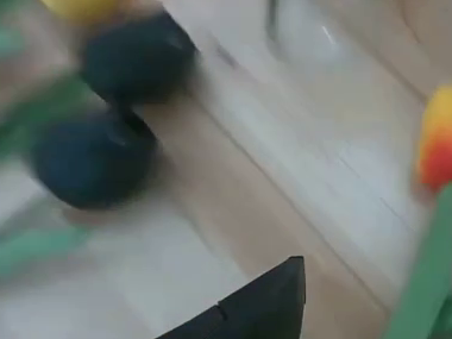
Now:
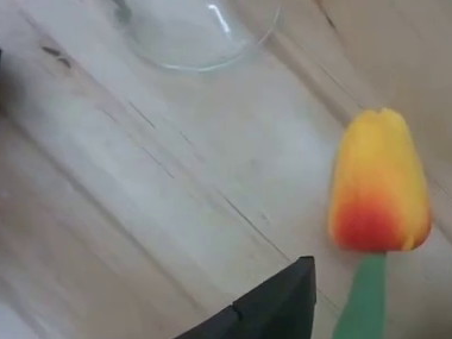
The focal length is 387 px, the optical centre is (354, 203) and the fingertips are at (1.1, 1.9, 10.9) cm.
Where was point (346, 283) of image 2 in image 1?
[426, 217]
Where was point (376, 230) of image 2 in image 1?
out of view
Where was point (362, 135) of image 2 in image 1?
[441, 101]
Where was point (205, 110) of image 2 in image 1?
[325, 95]
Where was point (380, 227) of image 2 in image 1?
out of view
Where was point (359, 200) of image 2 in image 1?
[441, 147]
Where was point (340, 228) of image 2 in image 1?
[426, 166]
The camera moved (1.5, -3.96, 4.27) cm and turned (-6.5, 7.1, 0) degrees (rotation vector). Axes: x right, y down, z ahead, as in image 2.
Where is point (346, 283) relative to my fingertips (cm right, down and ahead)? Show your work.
In image 1: (426, 217)
Lens distortion: small
With the camera's turn undone = (426, 217) rotated by (6.5, -7.1, 0) degrees = (377, 173)
Shift in y = 173 - 283 = -110 px
Pixels from centre = 173 - 203 = -30 px
Depth = (focal length * move down - pixels from centre * move ahead) / shift = (387 * (-3.96) - (-30) * 4.27) / (-110) = (-1532.52 - (-128.1)) / (-110) = -1404.42 / (-110) = 12.8 cm
Right of the camera = (x - centre x) * depth / focal length = (346 - 354) * 12.8 / 387 = -0.3 cm
Down from the camera = (y - centre y) * depth / focal length = (283 - 203) * 12.8 / 387 = 2.6 cm
From the fingertips = (right, down, depth) - fingertips = (-0.3, 2.6, 12.8) - (1.1, 1.9, 10.9) = (-1.4, 0.7, 1.9) cm
Between the fingers? maybe
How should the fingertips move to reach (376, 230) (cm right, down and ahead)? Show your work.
In image 1: out of view, so can't triangulate
Estimated depth ~ 11.7 cm
Right of the camera = (x - centre x) * depth / focal length = (376 - 354) * 11.7 / 387 = 0.7 cm
Down from the camera = (y - centre y) * depth / focal length = (230 - 203) * 11.7 / 387 = 0.8 cm
From the fingertips = (right, down, depth) - fingertips = (0.7, 0.8, 11.7) - (1.1, 1.9, 10.9) = (-0.4, -1.1, 0.8) cm
Between the fingers? maybe
